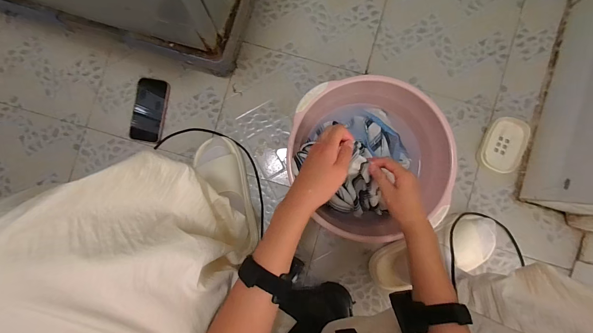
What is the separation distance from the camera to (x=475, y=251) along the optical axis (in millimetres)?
582

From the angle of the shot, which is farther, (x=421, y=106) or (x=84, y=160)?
(x=84, y=160)

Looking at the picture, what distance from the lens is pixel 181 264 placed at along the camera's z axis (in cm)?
31.0

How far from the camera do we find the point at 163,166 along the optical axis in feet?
1.14

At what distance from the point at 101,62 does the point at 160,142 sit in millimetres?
241

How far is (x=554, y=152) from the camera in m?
0.58

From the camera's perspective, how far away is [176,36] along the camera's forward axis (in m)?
0.57

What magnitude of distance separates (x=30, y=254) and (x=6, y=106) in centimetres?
68.7

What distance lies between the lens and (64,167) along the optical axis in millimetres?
662

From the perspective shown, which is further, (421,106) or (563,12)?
(563,12)

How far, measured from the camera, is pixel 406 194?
430 mm

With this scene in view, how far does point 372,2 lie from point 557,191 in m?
0.54

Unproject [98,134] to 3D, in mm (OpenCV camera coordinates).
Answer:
(-460, -73, 659)

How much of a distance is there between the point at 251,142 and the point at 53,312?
0.49 m

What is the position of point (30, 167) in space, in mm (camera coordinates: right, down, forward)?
(-617, 2, 653)

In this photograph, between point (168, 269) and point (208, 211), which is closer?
point (168, 269)

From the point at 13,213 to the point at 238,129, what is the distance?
1.580 feet

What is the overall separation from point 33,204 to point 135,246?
0.09m

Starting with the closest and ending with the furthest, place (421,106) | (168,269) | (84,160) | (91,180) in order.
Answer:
(91,180), (168,269), (421,106), (84,160)

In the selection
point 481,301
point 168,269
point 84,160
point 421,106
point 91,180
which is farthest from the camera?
point 84,160

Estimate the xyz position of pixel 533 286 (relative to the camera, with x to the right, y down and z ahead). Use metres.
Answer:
(0.305, 0.155, 0.377)

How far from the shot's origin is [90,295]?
236 millimetres

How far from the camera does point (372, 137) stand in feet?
2.07
